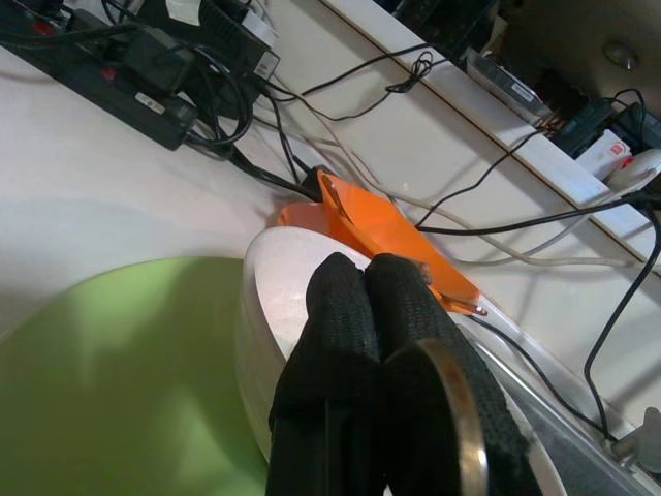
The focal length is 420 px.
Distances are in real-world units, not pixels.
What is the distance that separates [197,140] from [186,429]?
0.31 m

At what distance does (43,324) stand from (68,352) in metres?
0.01

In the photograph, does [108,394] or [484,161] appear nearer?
[108,394]

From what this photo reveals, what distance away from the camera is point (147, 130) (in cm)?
36.2

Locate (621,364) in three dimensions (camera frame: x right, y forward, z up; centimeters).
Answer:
(38.4, 55.2, -15.1)

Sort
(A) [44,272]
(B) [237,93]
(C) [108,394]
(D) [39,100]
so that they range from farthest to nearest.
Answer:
(B) [237,93] → (D) [39,100] → (A) [44,272] → (C) [108,394]

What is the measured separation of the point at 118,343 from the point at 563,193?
529 millimetres

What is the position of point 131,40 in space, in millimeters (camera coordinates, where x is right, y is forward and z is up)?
(-161, 332, 168)

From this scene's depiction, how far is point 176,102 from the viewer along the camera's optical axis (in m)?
0.38

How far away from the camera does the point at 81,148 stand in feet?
0.93

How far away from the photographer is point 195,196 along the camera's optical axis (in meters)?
0.34

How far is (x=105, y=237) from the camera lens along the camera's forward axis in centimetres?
23.2

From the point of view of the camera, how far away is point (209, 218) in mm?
326

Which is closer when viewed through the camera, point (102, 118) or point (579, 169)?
point (102, 118)

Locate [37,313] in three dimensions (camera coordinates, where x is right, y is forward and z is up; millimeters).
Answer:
(-111, 156, -24)

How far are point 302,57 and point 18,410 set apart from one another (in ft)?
1.88

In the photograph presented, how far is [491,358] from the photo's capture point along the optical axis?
20.02 inches

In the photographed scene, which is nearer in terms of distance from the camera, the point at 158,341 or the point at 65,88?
the point at 158,341

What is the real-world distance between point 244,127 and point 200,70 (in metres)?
0.08

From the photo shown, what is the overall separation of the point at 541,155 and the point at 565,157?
0.03m

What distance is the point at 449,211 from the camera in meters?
0.57

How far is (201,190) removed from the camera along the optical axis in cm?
35.3

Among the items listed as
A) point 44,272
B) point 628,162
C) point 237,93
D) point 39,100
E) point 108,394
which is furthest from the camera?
point 628,162
